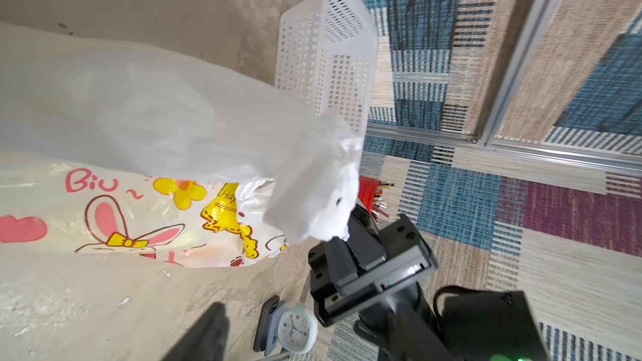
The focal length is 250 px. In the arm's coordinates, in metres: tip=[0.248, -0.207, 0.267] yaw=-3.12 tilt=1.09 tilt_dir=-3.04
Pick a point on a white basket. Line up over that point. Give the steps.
White basket: at (317, 39)
Spot straight below the gripper: (33, 178)
Gap right in the picture: about 0.288 m
Gap up in the picture: about 0.106 m
Picture right, in the arm's axes = (cos(yaw), sin(yaw)) = (cos(-3.12), sin(-3.12)) = (-1.000, -0.022)
Picture up, in the arm's axes = (-sin(yaw), cos(yaw)) = (0.022, -1.000)
Move = gap right * picture right + gap up * picture up = 0.288 * (-1.000, -0.022) + 0.106 * (0.022, -1.000) = (-0.286, -0.112) m
Target = tip + move = (0.248, -0.207) + (-0.286, -0.112) = (-0.038, -0.319) m
Length of the move = sqrt((-0.286)^2 + (-0.112)^2) = 0.307 m
Lined up before moving (within 0.02 m)? 0.307 >= 0.02, so no
